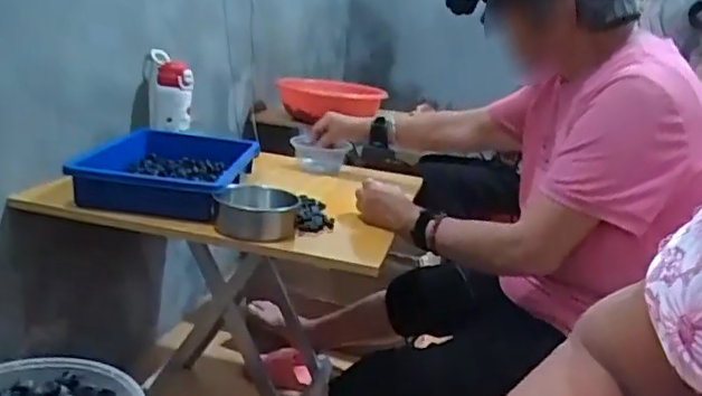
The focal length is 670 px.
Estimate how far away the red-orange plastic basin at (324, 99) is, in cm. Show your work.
Edges: (276, 88), (388, 96)
Actual size ~ 32.1 cm
Size in pixels = sqrt((388 - 276)**2 + (96 - 88)**2) = 112 px
Distance = focal length * actual size / size in pixels = 670 * 32.1 / 112 = 192.0 cm
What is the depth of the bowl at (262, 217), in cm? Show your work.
Edges: (213, 199), (299, 205)
Actual size ~ 13.0 cm
Size in pixels = sqrt((299 - 213)**2 + (205 - 199)**2) = 86 px
Distance = focal length * actual size / size in pixels = 670 * 13.0 / 86 = 101.3 cm
